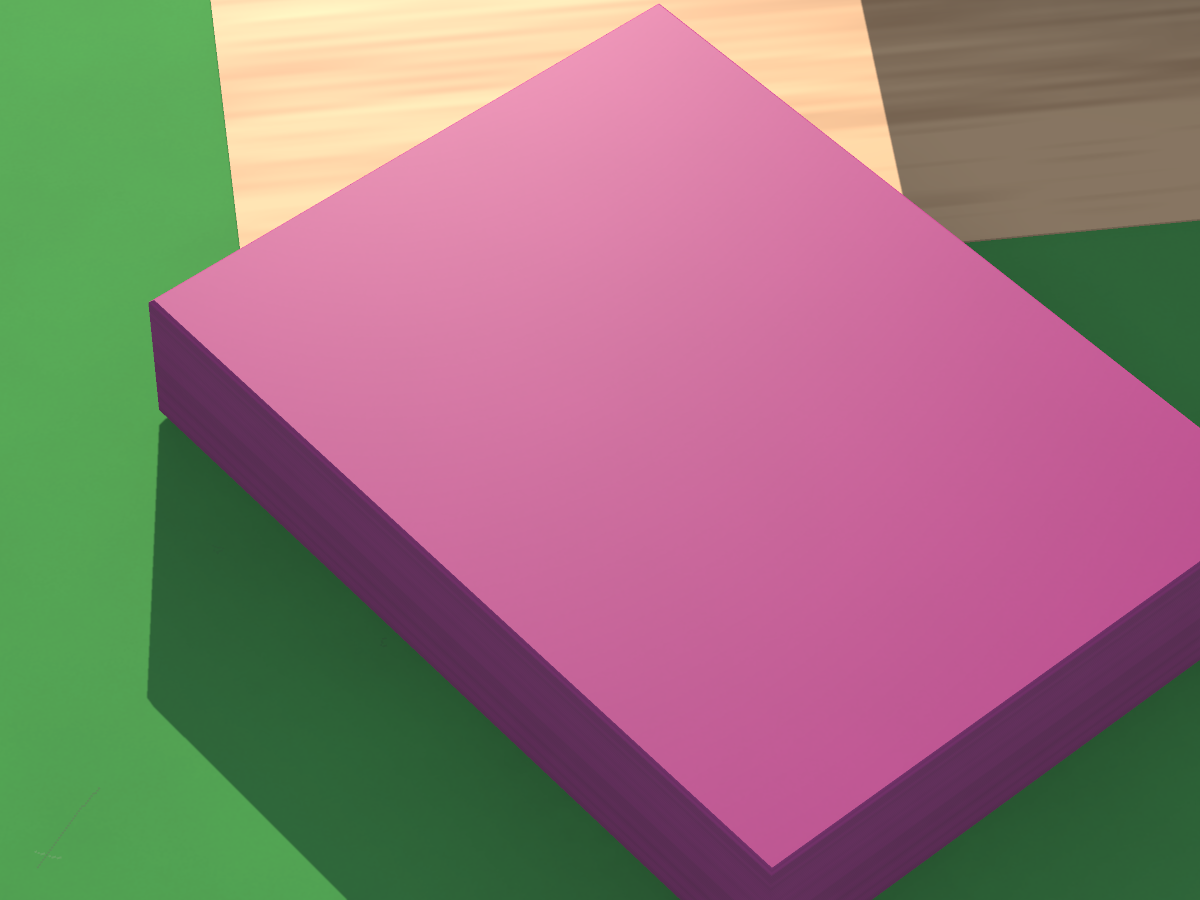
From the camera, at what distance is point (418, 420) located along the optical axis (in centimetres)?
75.2

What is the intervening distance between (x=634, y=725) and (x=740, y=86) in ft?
0.510

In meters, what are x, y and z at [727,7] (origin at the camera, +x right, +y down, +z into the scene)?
(0.026, -0.091, 0.869)

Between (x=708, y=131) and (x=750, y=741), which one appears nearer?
(x=750, y=741)

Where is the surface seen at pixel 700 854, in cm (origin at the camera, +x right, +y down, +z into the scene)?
(1.7, 6.7, 70.5)

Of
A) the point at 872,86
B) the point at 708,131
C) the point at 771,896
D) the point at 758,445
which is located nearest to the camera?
the point at 771,896

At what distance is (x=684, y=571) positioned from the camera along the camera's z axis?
28.72 inches

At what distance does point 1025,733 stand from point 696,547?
65mm

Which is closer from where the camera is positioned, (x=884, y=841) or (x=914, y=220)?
(x=884, y=841)

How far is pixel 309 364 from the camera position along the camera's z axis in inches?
29.94

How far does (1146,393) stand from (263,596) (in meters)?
0.163

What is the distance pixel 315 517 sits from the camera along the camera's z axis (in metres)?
0.761

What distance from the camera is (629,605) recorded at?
0.724m

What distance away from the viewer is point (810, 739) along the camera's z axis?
0.706m

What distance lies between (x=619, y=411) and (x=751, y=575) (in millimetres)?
44

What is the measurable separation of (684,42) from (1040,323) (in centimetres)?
9.7

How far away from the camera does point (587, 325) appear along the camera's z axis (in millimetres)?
768

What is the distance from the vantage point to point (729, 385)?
2.488 ft

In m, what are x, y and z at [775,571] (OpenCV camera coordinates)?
(0.030, 0.021, 0.730)

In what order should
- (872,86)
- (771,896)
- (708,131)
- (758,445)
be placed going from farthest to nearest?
(872,86)
(708,131)
(758,445)
(771,896)

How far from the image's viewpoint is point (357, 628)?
761 millimetres

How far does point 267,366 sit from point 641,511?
0.245 feet
